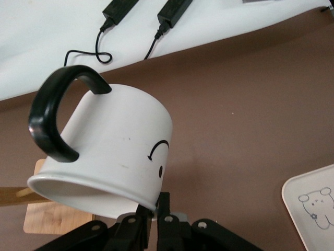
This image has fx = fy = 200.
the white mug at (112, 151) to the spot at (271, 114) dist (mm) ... 400
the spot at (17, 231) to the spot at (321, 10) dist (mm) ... 863
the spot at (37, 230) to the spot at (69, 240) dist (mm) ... 442
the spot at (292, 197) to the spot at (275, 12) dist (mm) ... 442
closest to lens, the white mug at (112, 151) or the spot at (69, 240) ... spot at (69, 240)
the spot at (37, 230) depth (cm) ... 43.5
